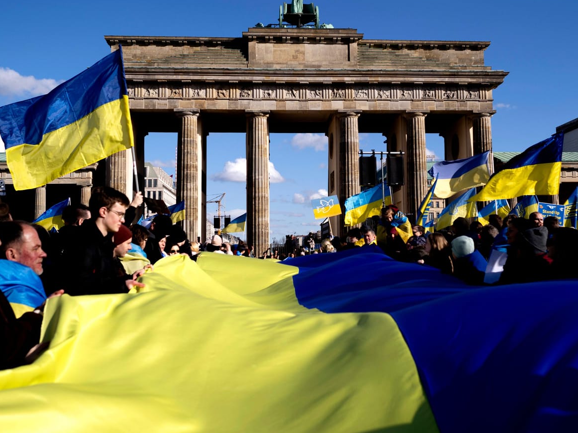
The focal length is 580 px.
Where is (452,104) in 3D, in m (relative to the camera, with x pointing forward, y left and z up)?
(39.22, -10.92, 7.49)

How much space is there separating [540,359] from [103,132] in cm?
562

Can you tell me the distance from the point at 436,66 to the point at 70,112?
36.2m

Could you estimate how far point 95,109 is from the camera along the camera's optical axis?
6769mm

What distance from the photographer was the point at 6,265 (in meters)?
3.62

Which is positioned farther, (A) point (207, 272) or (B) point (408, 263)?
(A) point (207, 272)

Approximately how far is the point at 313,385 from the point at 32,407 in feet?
3.93

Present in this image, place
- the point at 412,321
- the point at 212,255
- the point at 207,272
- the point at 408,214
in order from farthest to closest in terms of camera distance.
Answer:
1. the point at 408,214
2. the point at 212,255
3. the point at 207,272
4. the point at 412,321

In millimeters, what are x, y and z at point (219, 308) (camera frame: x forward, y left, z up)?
(3622, 436, -573)

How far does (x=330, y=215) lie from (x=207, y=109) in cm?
1970

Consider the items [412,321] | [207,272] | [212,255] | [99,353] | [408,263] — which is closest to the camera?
[99,353]

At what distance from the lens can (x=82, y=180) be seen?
4581 centimetres

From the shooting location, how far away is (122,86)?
6888 mm

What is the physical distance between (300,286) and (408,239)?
5.53m

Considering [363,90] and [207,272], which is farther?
[363,90]

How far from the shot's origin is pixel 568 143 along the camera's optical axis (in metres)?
69.7

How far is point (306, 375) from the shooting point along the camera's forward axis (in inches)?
108

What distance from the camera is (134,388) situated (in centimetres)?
252

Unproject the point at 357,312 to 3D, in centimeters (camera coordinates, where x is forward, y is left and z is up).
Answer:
(406, -48, -67)

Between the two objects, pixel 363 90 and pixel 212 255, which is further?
pixel 363 90

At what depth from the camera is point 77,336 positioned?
108 inches

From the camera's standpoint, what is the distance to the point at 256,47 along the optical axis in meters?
39.5

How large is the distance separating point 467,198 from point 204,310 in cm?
1219
